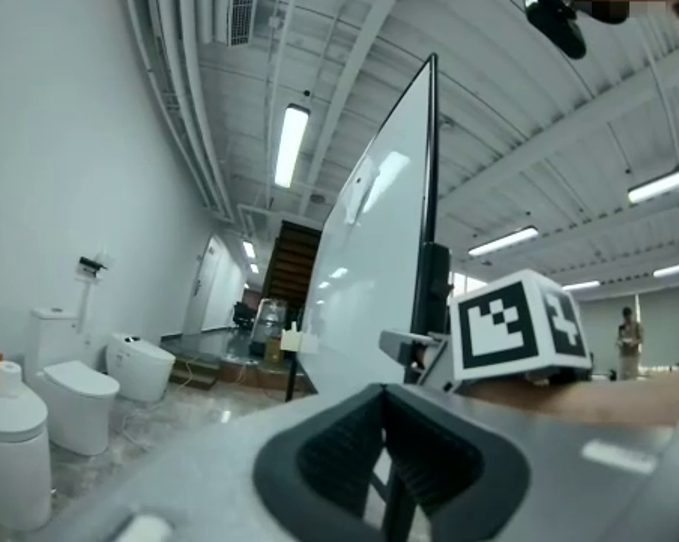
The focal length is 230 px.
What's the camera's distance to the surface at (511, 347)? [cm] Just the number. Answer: 11.2
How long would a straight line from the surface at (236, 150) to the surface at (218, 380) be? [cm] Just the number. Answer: 282.3
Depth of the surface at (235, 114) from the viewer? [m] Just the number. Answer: 1.885
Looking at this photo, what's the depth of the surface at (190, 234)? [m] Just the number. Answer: 2.938
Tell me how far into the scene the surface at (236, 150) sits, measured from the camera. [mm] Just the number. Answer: 2394
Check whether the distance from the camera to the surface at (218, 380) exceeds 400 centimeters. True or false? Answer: False.
